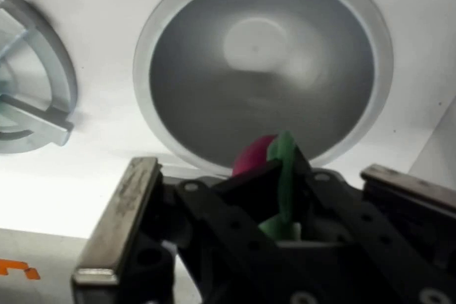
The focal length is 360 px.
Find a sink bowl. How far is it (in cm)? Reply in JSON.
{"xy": [263, 101], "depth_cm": 25.2}
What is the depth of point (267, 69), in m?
0.240
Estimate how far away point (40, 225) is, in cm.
33.4
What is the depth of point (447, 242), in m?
0.104
